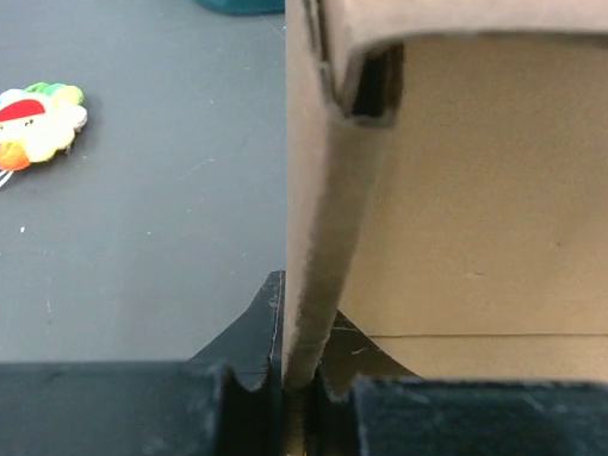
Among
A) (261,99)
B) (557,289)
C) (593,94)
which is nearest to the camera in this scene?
(593,94)

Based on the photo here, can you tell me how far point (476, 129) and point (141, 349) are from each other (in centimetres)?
16.7

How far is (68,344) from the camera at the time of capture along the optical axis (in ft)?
0.689

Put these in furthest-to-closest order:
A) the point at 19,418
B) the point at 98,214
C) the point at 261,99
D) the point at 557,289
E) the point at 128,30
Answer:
1. the point at 128,30
2. the point at 261,99
3. the point at 98,214
4. the point at 557,289
5. the point at 19,418

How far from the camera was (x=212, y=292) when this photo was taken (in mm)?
222

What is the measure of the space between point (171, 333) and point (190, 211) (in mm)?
65

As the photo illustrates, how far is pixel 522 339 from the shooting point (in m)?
0.219

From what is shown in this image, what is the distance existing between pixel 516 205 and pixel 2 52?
1.075ft

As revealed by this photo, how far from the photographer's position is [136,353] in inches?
8.21

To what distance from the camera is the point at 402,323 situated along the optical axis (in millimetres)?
207

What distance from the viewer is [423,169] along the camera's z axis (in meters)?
0.147

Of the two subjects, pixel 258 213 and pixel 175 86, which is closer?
pixel 258 213

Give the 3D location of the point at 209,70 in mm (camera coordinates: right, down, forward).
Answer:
(-60, -100, 293)

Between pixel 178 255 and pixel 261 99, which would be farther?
pixel 261 99

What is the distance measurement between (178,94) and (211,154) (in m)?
0.052

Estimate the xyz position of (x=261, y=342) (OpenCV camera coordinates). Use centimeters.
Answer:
(-0.8, 2.2, 8.9)

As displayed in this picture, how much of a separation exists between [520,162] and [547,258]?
54 mm

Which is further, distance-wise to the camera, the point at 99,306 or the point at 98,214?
the point at 98,214

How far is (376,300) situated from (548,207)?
74mm

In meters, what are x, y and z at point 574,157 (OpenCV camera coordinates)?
(0.083, -0.022, 0.143)

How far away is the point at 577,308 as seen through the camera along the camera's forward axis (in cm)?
20.3

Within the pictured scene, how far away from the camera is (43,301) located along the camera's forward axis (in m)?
0.220

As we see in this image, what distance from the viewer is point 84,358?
8.16 inches
